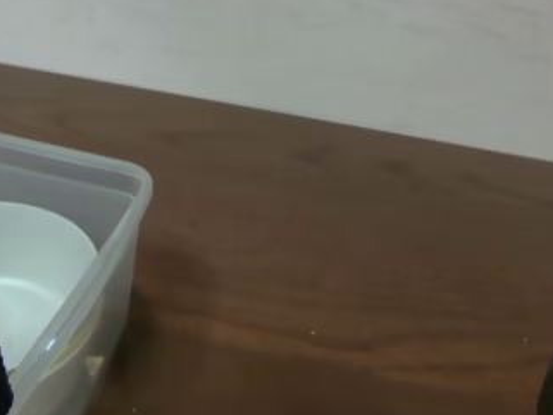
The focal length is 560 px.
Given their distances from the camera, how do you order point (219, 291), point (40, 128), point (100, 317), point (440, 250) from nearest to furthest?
point (100, 317), point (219, 291), point (440, 250), point (40, 128)

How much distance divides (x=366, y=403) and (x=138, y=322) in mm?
138

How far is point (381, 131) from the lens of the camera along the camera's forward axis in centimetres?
59.8

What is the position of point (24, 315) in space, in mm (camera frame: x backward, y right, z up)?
(-289, -131, -56)

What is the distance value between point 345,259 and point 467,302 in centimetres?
8.9

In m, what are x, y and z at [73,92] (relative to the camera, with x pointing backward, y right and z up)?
(-0.573, -0.212, 0.120)

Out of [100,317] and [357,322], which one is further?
[357,322]

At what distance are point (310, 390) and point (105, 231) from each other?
140 mm

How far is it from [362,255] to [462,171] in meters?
0.200

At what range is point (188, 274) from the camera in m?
0.373

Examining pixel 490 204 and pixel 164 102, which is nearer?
pixel 490 204

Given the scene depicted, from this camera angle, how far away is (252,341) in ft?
1.091

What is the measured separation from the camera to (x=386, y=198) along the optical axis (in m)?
0.494

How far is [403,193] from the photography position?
0.504m

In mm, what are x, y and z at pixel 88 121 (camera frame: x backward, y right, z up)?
(-525, -178, 82)

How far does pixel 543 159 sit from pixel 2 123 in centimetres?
54.2

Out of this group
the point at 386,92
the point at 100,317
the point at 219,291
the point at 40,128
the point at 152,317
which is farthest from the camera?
the point at 386,92

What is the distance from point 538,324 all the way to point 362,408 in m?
0.156

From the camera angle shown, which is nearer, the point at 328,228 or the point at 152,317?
the point at 152,317

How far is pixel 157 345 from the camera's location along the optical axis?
12.57 inches

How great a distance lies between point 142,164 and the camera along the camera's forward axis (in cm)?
47.8

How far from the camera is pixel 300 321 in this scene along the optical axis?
354 millimetres

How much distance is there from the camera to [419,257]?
1.402 feet
